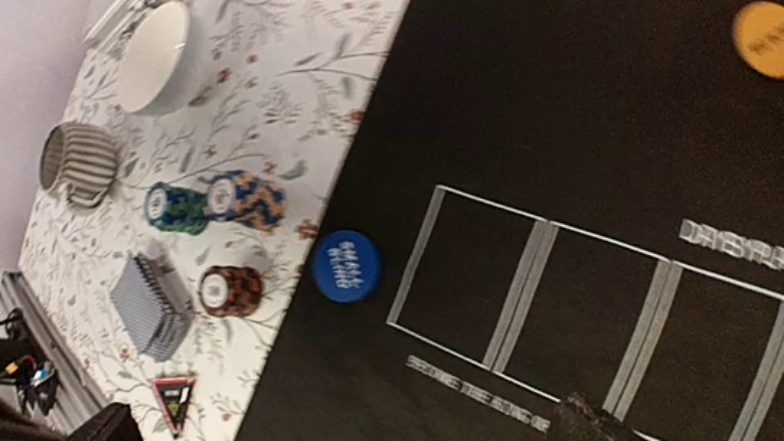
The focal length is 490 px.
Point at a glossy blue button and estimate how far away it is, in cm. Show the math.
Location: (348, 267)
Opposite edges: (346, 231), (346, 301)
Size in pixels = 301 - 231 = 70 px
Actual size ≈ 4.8 cm
Depth = focal length × actual size / size in pixels = 490 × 4.8 / 70 = 33.6 cm
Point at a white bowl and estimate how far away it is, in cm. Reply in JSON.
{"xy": [159, 77], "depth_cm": 45.0}
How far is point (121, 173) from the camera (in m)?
0.55
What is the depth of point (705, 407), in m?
0.19
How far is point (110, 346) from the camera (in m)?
0.49
